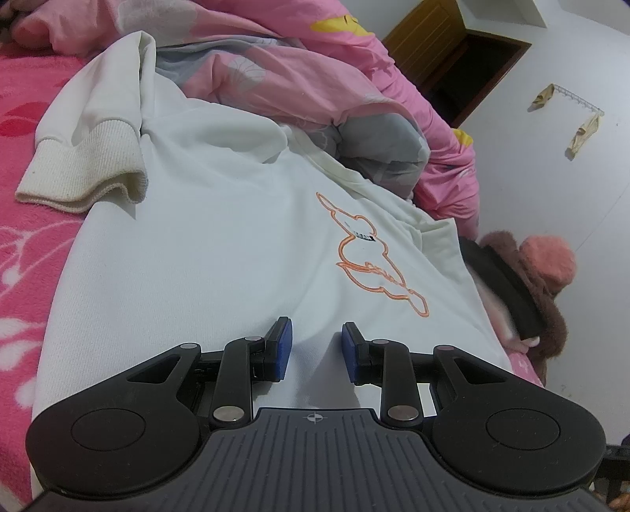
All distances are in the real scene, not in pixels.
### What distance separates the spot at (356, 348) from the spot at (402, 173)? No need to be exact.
44 centimeters

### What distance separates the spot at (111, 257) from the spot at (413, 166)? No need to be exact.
47 centimeters

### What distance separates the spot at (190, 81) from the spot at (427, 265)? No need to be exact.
40 centimeters

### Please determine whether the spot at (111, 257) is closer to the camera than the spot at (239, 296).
yes

